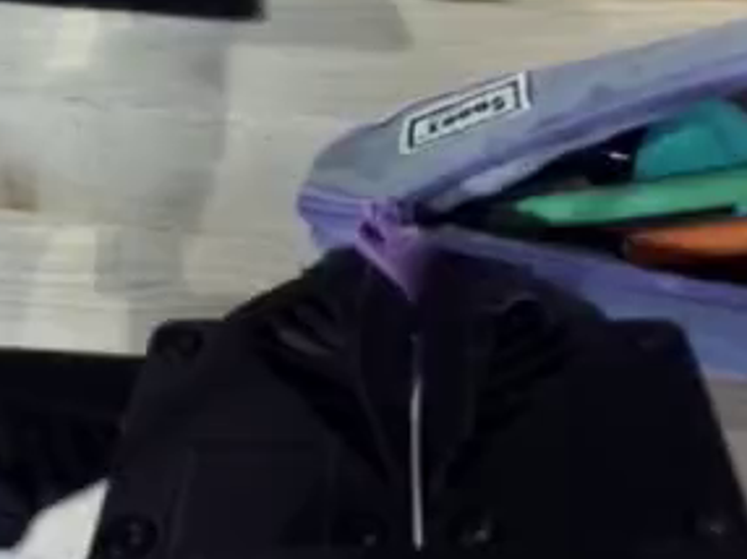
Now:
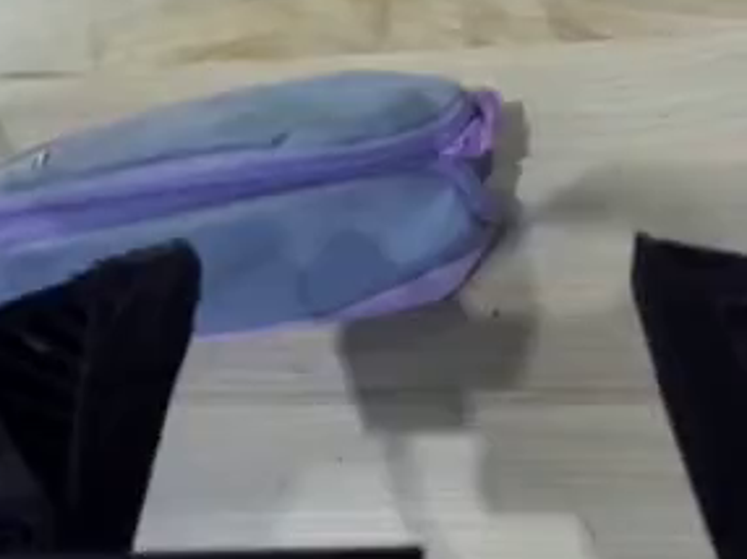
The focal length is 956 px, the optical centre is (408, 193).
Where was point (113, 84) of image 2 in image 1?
[577, 18]
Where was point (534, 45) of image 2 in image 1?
out of view
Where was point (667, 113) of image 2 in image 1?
out of view
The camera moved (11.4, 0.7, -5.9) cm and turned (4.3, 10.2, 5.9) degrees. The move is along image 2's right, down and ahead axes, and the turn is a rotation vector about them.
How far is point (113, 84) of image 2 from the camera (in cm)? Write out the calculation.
In image 1: (577, 18)
Lens distortion: small
Corrected for the turn = (577, 18) rotated by (-4.3, -10.2, -5.9) degrees = (390, 86)
Shift in x = 390 - 113 = 277 px
Pixels from centre = 390 - 408 = -18 px
Depth = (focal length * move right - pixels from centre * move ahead) / shift = (956 * 11.4 - (-18) * (-5.9)) / 277 = (10898.4 - 106.2) / 277 = 10792.2 / 277 = 39.0 cm
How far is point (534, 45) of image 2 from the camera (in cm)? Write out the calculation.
In image 1: out of view, so can't triangulate
Depth by eye: about 36.7 cm
